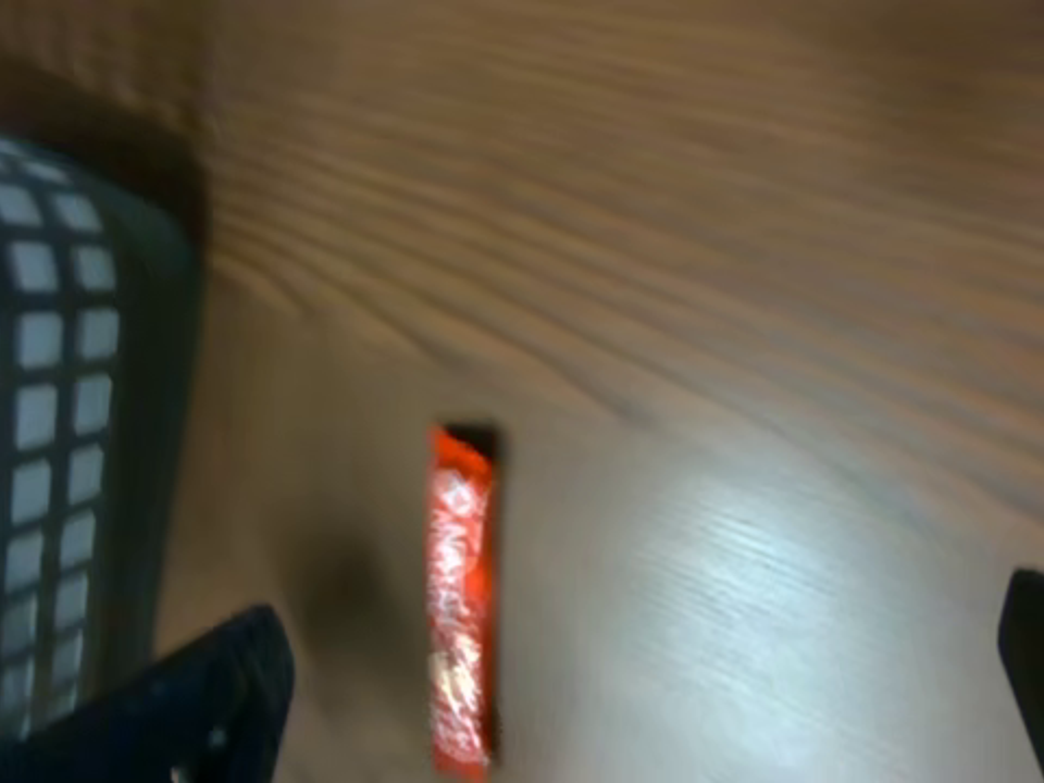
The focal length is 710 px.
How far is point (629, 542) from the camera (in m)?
0.259
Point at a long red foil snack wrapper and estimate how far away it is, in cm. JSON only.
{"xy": [464, 468], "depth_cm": 27.3}
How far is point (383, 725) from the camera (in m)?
0.331
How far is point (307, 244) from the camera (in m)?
0.303
